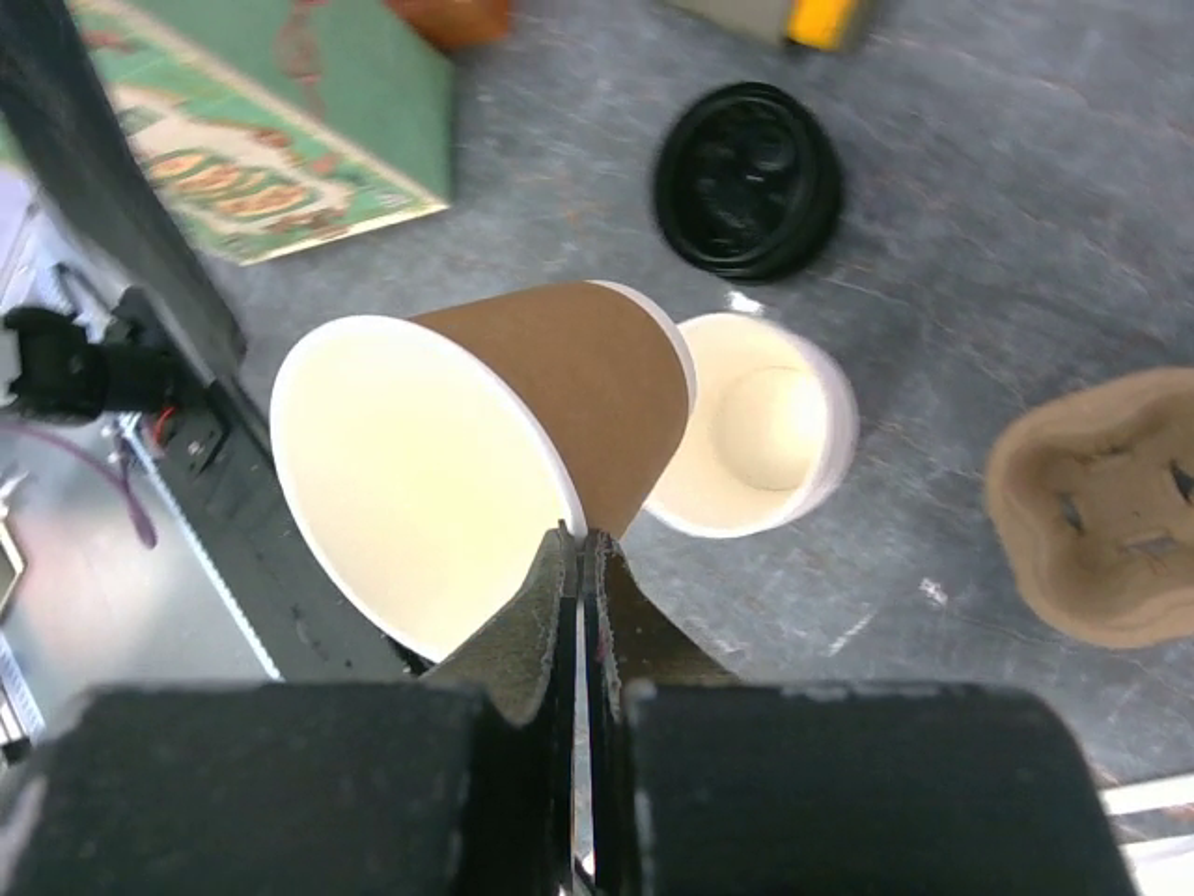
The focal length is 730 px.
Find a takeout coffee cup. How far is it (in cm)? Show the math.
Pixel: (444, 434)
Opposite edges: (308, 543), (653, 302)
Size in pixels = √((653 − 308)² + (543 − 302)²) = 421 px
Actual size ≈ 11.3 cm
Distance from the camera = focal length × actual size ÷ size in pixels = 730 × 11.3 ÷ 421 = 19.6 cm
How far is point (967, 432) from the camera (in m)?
0.363
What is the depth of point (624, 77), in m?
0.448
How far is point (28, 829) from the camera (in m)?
0.031
